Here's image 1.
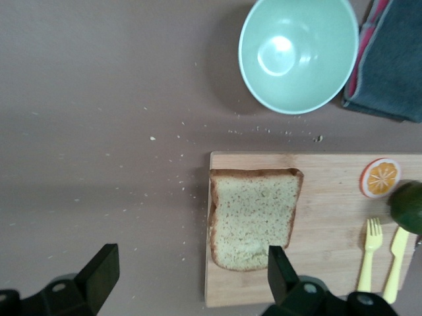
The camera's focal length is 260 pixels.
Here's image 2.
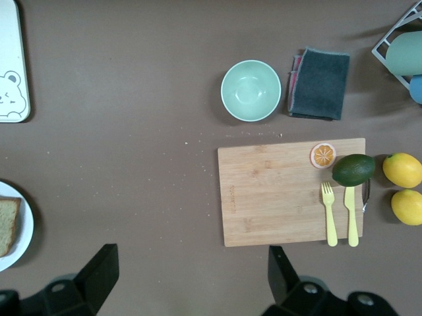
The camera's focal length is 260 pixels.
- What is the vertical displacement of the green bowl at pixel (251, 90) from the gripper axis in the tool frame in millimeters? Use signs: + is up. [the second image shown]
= 161
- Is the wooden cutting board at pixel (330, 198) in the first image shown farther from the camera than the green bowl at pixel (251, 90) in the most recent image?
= No
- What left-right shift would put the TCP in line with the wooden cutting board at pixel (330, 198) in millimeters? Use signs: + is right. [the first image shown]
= 172
